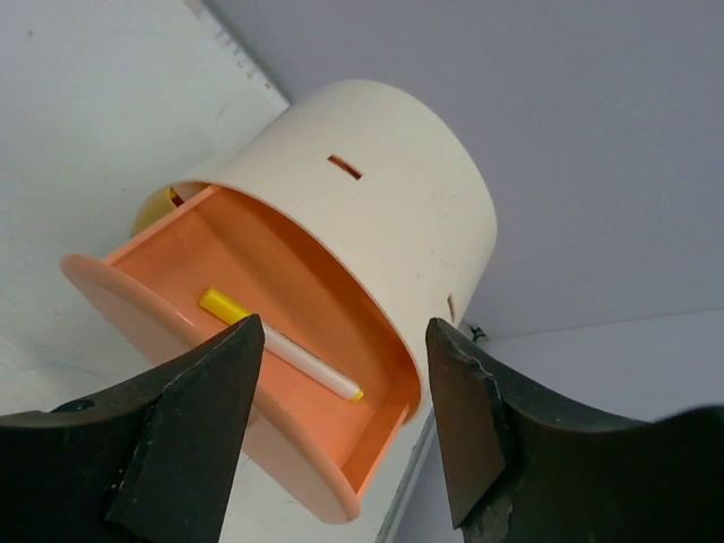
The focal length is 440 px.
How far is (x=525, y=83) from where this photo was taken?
43.2 centimetres

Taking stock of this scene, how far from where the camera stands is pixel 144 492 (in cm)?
6.8

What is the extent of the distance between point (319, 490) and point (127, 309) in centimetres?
13.0

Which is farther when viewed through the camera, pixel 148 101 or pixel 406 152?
pixel 148 101

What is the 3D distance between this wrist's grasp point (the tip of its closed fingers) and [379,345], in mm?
182

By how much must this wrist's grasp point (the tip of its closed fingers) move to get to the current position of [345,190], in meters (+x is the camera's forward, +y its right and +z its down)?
(0.100, -0.003, -0.066)

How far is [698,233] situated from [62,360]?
23.88 inches

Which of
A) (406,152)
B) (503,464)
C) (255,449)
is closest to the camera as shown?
(503,464)

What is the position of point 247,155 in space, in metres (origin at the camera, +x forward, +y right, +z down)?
(0.264, -0.069, -0.073)

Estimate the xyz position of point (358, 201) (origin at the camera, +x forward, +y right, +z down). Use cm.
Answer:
(24.9, -0.2, -4.3)

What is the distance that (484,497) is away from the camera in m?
0.079

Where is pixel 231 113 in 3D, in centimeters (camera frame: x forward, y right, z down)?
(50.1, -14.9, -18.7)

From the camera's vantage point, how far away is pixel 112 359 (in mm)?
372

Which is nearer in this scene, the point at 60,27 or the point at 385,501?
the point at 60,27

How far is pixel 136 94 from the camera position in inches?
17.09

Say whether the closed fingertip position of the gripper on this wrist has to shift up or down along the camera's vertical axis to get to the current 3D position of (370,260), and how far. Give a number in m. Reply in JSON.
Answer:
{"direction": "up", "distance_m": 0.026}

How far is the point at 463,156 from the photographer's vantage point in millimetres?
321

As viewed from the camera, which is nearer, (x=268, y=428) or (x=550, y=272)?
(x=268, y=428)

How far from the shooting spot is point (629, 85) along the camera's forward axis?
1.287 feet

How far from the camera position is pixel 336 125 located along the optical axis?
0.284 metres

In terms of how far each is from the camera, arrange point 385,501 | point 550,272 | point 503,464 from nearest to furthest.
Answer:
point 503,464 → point 385,501 → point 550,272

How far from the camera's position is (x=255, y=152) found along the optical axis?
0.866 ft

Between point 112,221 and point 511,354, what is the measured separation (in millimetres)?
552

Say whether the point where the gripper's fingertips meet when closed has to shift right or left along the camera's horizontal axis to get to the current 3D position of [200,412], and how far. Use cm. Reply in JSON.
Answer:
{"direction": "left", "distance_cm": 2.7}

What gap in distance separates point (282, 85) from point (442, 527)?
583 millimetres

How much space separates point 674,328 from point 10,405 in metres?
0.662

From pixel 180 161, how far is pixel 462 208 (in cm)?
29.9
